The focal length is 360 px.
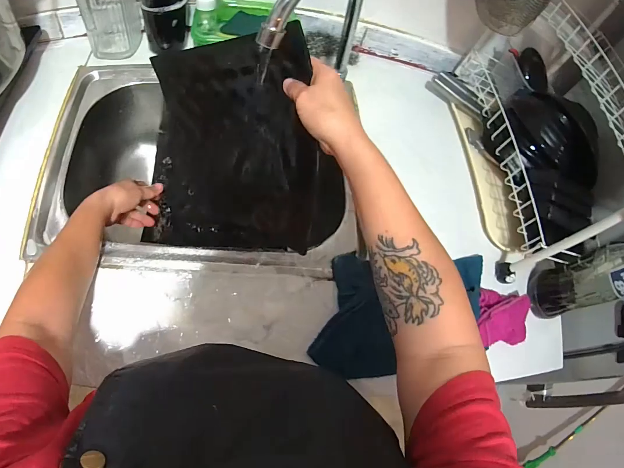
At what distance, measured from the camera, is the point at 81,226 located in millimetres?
345

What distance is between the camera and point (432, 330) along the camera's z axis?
279 millimetres

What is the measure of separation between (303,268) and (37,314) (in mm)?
305

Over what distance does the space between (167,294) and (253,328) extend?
0.11 meters

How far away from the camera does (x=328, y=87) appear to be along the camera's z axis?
317 millimetres

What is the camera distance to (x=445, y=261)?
0.987 ft

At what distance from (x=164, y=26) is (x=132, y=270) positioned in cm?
39.2

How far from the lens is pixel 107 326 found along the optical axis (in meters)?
0.35

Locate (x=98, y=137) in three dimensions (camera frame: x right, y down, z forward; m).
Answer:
(-0.348, -0.173, 0.513)

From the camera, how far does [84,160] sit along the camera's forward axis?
1.672 ft

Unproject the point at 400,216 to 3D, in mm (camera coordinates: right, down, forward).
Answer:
(77, -16, 304)

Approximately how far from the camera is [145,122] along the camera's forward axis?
58.6 centimetres

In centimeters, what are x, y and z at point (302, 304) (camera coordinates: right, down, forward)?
(-1.0, 8.3, 42.5)

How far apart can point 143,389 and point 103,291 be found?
196 mm

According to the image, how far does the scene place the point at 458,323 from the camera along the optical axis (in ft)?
0.91

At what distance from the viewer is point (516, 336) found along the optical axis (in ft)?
1.57
